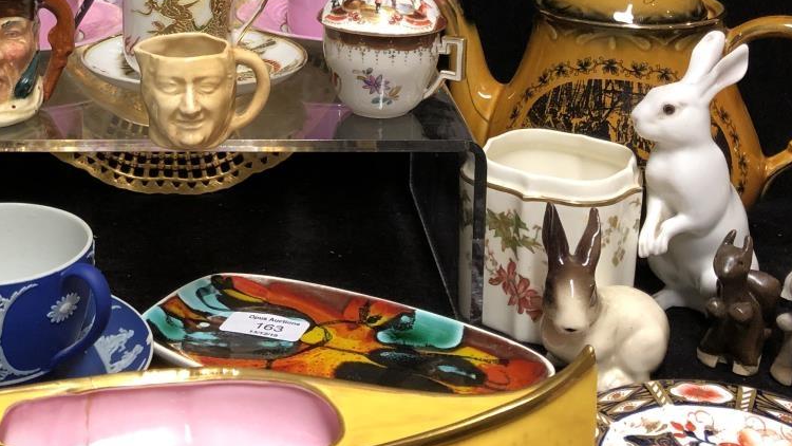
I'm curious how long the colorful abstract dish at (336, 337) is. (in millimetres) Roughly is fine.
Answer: Approximately 199 millimeters
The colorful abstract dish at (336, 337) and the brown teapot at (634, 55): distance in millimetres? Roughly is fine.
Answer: Approximately 224 millimeters
